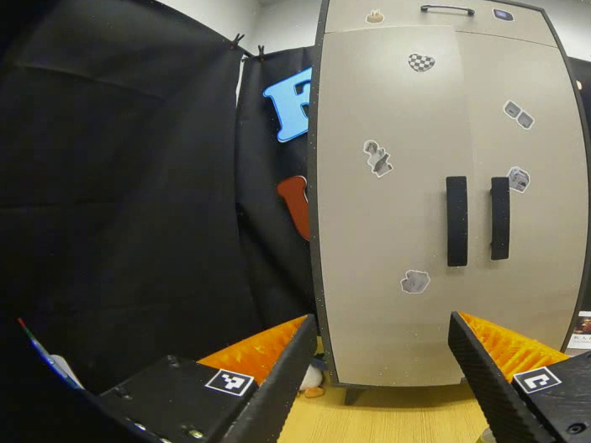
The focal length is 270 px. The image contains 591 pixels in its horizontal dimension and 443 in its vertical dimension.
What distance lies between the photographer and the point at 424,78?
0.343 metres

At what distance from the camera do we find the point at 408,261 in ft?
1.280

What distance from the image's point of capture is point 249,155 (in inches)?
41.74

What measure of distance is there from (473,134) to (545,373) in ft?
1.305

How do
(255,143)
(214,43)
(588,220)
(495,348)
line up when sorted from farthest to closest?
(255,143) → (214,43) → (588,220) → (495,348)

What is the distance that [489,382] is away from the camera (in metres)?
0.067

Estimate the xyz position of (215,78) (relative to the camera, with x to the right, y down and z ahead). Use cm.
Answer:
(-34.6, -56.4, 85.0)

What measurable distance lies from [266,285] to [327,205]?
2.861ft

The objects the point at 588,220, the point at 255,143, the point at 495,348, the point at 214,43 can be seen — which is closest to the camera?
the point at 495,348

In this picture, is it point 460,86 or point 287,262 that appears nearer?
point 460,86

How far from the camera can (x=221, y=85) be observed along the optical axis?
0.885 meters

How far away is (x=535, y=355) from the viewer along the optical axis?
6.4cm

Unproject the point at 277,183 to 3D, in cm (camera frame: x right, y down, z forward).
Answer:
(-7.9, -16.9, 109.4)

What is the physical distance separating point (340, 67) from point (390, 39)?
0.366 feet

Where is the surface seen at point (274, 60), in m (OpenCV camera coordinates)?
(-0.155, -0.763, 0.992)

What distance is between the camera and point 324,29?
1.314ft

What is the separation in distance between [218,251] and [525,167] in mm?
964

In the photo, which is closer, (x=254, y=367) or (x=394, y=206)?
(x=254, y=367)

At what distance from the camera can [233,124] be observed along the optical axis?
0.994m

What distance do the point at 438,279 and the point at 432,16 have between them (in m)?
0.551

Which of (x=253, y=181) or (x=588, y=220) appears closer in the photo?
(x=588, y=220)

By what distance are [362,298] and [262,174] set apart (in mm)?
781

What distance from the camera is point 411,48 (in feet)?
1.126
